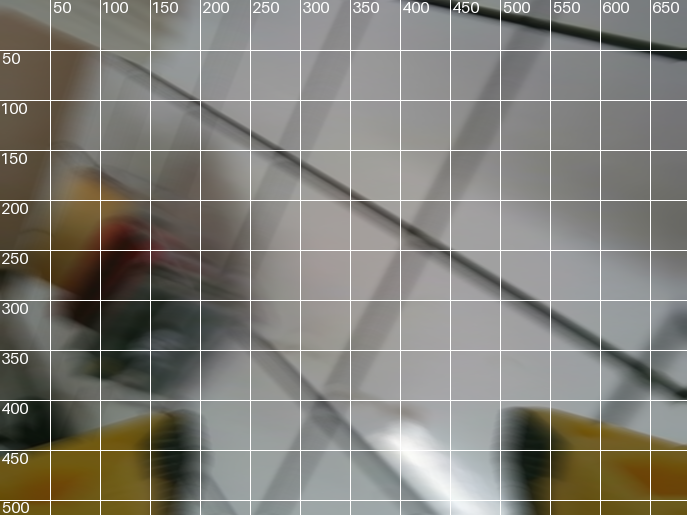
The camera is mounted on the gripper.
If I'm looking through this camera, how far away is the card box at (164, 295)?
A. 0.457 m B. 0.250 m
B
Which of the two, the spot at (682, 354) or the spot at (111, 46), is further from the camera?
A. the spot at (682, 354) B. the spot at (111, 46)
B
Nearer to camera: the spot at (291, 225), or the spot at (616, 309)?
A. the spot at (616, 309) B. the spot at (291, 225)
A
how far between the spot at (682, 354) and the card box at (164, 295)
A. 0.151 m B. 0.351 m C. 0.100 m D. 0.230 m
D
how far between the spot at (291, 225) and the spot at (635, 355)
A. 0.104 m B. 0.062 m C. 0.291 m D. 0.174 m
D
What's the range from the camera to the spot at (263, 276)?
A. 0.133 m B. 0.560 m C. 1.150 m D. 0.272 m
D
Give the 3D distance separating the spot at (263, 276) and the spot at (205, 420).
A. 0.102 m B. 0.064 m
A
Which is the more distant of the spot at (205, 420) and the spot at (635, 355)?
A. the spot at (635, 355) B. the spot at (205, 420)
B
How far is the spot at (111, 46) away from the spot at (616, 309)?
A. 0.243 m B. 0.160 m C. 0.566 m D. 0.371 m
D
